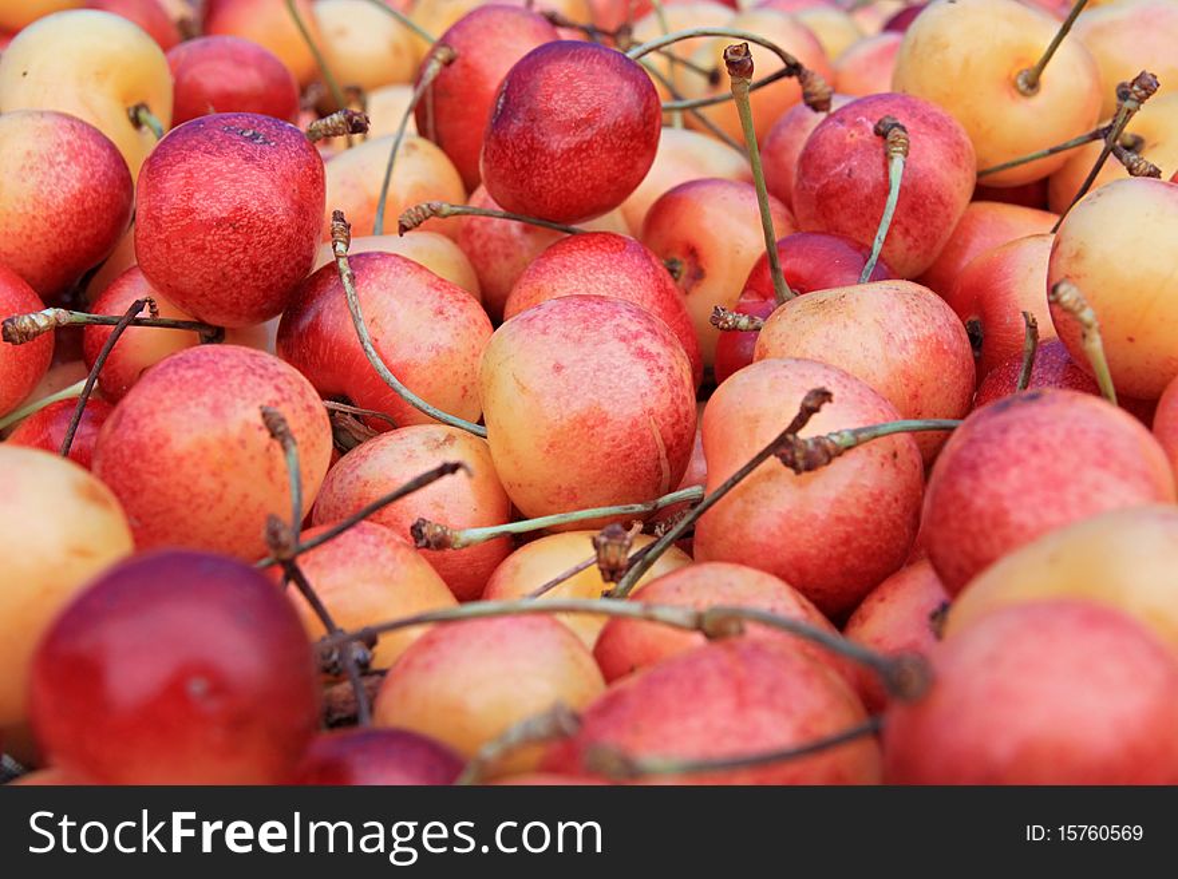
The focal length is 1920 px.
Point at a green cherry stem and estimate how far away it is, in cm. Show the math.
Pixel: (665, 767)
Edge pixels: (585, 767), (882, 727)
Apparent size = √((882 − 585)² + (767 − 727)²) = 300 px
Physical size ≈ 1.9 cm
Depth = focal length × physical size ÷ apparent size = 1920 × 1.9 ÷ 300 = 12.2 cm
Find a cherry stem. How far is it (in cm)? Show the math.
Pixel: (688, 620)
Edge pixels: (329, 636), (924, 662)
Apparent size = √((924 − 329)² + (662 − 636)²) = 596 px
Physical size ≈ 4.3 cm
Depth = focal length × physical size ÷ apparent size = 1920 × 4.3 ÷ 596 = 13.9 cm
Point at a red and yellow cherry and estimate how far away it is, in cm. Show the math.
Pixel: (727, 716)
Edge pixels: (550, 748), (864, 716)
Apparent size = √((864 − 550)² + (748 − 716)²) = 316 px
Physical size ≈ 2.2 cm
Depth = focal length × physical size ÷ apparent size = 1920 × 2.2 ÷ 316 = 13.4 cm
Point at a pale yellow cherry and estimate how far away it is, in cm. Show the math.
Pixel: (577, 585)
Edge pixels: (489, 582), (690, 563)
Apparent size = √((690 − 489)² + (582 − 563)²) = 202 px
Physical size ≈ 2.0 cm
Depth = focal length × physical size ÷ apparent size = 1920 × 2.0 ÷ 202 = 19.0 cm
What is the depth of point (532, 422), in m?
0.193
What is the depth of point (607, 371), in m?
0.192
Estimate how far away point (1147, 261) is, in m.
0.177
